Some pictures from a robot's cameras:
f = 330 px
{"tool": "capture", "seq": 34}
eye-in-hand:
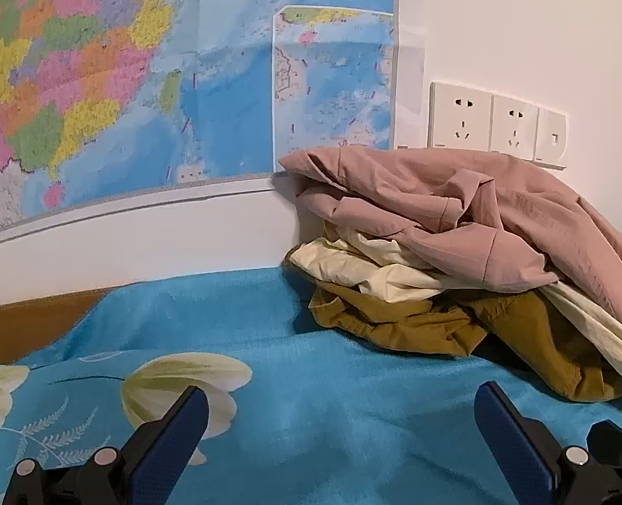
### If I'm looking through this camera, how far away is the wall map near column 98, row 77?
278 millimetres

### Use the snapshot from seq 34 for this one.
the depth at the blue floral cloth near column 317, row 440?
219 millimetres

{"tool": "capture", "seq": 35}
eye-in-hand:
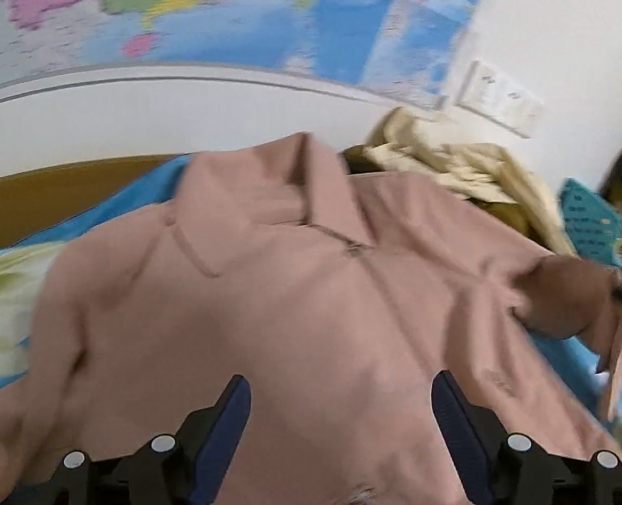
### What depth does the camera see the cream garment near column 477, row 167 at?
408 millimetres

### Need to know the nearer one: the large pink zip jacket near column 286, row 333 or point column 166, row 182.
The large pink zip jacket near column 286, row 333

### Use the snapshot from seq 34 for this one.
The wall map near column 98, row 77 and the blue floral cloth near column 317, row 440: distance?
431 millimetres

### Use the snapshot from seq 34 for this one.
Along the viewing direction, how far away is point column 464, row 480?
173 millimetres

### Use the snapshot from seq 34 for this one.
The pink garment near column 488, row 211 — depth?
257 millimetres

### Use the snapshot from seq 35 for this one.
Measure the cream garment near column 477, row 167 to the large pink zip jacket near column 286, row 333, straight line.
355 millimetres

